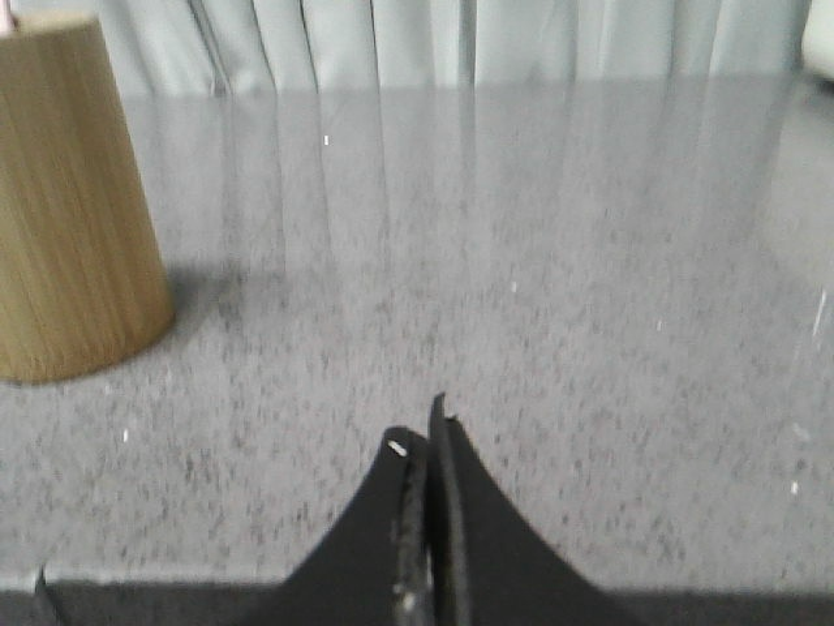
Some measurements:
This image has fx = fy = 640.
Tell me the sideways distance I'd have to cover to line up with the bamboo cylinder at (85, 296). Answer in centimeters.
left: 13 cm

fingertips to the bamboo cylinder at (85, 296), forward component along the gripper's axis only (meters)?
~0.14 m

